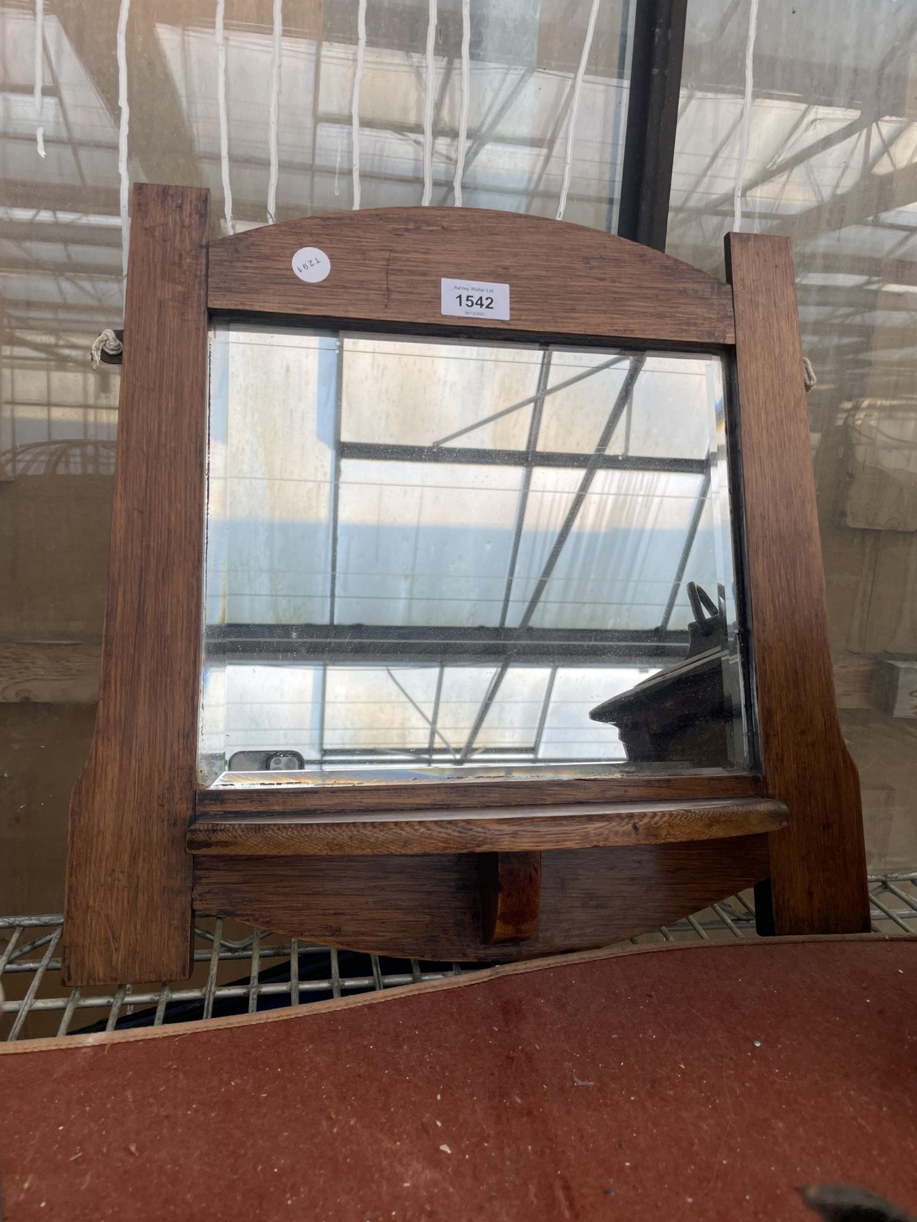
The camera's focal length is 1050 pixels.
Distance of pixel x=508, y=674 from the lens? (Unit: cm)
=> 73 centimetres
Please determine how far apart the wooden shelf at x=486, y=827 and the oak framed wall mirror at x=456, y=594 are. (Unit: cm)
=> 17 centimetres
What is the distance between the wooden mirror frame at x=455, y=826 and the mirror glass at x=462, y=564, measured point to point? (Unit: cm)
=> 19 centimetres
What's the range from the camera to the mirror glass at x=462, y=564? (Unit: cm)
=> 74 centimetres
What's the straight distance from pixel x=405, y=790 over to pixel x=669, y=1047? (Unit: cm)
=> 22 centimetres
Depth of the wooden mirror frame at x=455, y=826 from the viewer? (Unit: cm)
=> 64 centimetres
